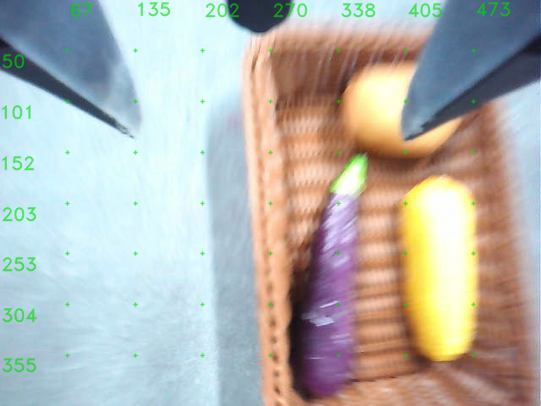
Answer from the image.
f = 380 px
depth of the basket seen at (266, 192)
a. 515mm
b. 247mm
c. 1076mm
b
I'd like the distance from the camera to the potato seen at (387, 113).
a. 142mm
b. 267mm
b
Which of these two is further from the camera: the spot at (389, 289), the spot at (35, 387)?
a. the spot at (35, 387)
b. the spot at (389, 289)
b
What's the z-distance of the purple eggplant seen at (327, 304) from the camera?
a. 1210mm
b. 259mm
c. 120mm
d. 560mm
b
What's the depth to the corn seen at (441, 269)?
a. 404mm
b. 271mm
b
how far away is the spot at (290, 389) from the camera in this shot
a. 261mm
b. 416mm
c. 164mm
a
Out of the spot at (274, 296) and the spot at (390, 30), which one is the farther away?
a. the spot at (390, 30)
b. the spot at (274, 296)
b
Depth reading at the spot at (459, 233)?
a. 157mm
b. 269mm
b
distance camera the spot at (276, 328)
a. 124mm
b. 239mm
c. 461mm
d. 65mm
b
